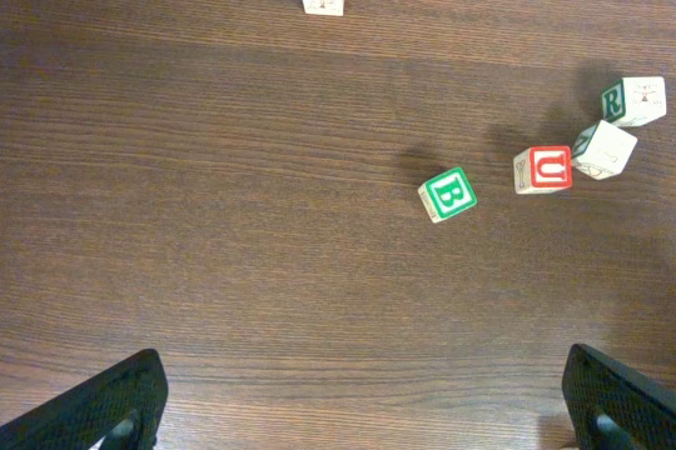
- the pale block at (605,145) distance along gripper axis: 22cm
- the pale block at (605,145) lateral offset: right 17cm
